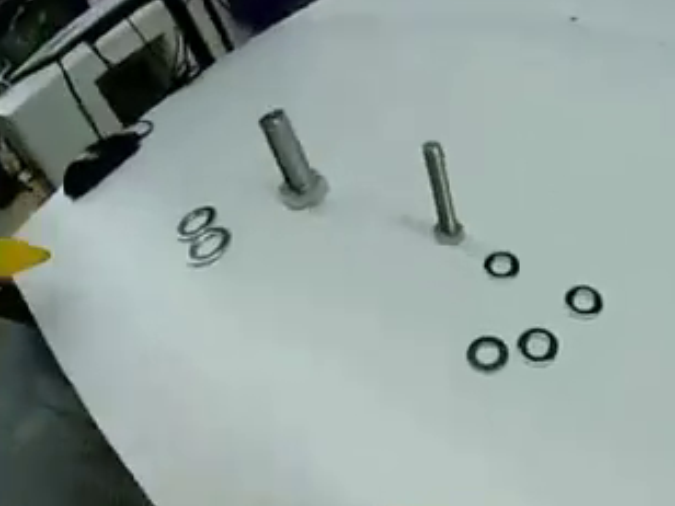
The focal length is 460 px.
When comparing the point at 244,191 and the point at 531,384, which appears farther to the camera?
the point at 244,191

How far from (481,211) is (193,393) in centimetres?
19.2

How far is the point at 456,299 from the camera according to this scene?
8.80 inches

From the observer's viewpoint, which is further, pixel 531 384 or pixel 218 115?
pixel 218 115

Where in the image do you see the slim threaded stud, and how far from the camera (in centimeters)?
(441,193), 23.1 centimeters

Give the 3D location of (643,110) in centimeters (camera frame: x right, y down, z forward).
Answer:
(23.6, -11.7, 28.9)

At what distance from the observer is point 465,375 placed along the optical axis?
19.4cm

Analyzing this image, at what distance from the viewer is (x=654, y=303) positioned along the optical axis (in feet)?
0.608

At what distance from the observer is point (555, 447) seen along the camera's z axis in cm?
15.7

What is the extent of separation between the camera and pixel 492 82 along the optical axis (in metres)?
0.369

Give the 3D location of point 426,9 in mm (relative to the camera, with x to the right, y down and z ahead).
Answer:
(126, -339, 569)

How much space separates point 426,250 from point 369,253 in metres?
0.033

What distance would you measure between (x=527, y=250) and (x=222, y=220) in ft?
0.708

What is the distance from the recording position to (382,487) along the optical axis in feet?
0.553

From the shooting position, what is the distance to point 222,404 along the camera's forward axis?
0.727ft

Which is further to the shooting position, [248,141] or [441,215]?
[248,141]

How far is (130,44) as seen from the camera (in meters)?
1.832

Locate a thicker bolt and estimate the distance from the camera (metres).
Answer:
(283, 156), 0.293 metres

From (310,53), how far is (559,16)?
31.5 cm
